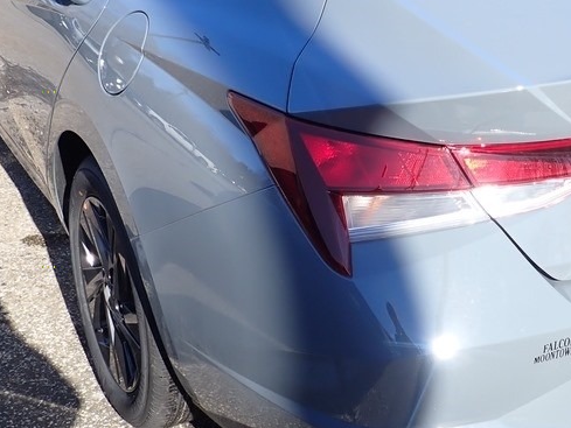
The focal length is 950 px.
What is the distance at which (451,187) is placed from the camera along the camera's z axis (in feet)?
5.05

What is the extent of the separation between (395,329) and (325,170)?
11.1 inches

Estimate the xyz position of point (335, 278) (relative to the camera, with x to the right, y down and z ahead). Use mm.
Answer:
(84, 105, 1568)

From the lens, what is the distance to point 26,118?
294cm

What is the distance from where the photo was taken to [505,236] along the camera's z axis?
156 cm

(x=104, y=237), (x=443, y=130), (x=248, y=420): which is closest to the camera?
(x=443, y=130)

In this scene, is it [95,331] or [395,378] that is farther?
[95,331]

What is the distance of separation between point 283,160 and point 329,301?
0.82 feet

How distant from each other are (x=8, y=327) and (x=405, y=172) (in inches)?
69.9

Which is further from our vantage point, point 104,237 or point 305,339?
point 104,237

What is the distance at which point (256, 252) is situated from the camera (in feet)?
5.53

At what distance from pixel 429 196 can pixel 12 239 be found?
228 centimetres

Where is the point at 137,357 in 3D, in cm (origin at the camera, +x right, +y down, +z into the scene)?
(-34, 33, 234)

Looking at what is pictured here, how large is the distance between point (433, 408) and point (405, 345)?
134mm

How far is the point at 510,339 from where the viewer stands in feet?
5.14

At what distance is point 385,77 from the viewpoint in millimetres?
1524

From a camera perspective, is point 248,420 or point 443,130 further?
point 248,420

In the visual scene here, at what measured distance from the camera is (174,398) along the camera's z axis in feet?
7.41

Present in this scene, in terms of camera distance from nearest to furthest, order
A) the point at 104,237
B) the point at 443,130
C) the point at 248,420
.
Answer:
the point at 443,130 < the point at 248,420 < the point at 104,237

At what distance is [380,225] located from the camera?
155 centimetres

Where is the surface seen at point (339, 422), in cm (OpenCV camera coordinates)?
(9, 36, 166)

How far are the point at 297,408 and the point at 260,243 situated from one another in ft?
0.99

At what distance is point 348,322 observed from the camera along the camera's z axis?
1570 mm
